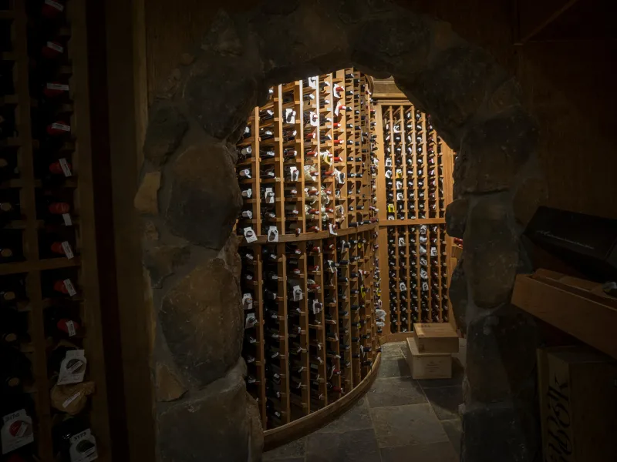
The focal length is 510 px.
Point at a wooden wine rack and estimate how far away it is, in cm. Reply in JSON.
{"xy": [311, 244], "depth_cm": 318.4}
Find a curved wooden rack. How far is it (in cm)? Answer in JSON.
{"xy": [319, 414], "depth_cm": 312.9}
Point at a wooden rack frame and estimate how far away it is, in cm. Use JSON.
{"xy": [413, 215], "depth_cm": 487.4}
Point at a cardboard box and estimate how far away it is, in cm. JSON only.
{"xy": [436, 337], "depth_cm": 379.3}
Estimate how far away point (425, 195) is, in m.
4.856
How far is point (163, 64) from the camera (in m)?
1.730
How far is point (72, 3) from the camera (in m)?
1.750
